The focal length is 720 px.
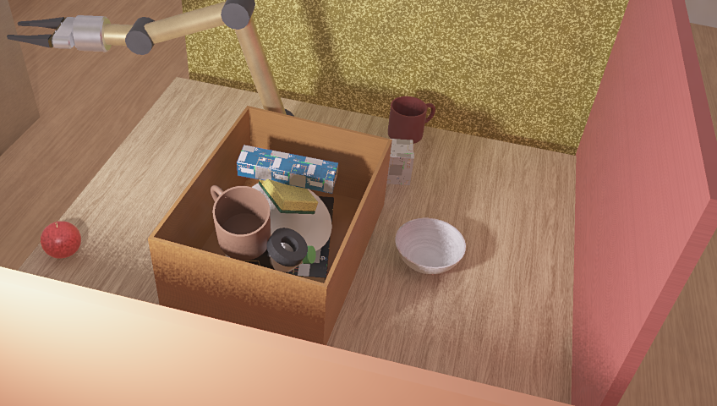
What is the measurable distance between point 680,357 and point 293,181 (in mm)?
1338

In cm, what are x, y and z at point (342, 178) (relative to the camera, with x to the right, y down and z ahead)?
(-3.2, -4.9, 147.7)

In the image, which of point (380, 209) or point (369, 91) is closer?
point (380, 209)

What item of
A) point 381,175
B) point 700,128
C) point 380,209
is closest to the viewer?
point 700,128

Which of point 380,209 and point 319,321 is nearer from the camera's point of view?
point 319,321

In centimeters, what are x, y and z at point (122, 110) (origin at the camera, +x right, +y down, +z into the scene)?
(-89.6, -35.1, 272.7)

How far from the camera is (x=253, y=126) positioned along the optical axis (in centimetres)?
145.7

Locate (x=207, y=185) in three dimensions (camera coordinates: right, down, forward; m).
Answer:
(-0.276, -0.032, 1.317)

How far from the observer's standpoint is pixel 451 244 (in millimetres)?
1395

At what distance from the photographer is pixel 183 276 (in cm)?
118.0

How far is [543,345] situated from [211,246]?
0.635m

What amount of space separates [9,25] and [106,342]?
187.6cm

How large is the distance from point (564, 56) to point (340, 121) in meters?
0.532

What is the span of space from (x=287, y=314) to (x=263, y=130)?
444 millimetres

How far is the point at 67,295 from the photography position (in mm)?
844

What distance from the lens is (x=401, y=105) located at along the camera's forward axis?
5.511ft

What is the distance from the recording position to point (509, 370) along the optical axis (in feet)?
3.972

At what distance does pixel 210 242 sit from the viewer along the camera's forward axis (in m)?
1.380

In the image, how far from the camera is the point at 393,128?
5.399 ft

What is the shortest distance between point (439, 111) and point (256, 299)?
2.698 ft

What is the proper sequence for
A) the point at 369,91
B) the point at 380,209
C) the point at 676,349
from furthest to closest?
1. the point at 676,349
2. the point at 369,91
3. the point at 380,209

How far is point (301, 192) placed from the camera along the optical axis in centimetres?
133.8
